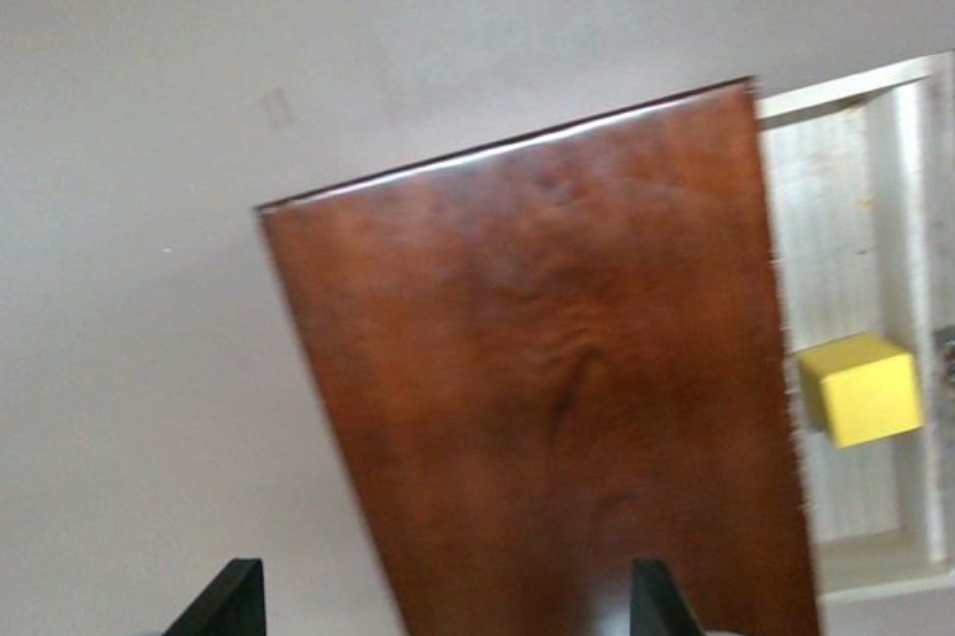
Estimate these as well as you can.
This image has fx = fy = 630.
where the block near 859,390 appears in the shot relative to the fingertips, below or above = above
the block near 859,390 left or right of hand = right
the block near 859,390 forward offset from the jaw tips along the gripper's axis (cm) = 20.4
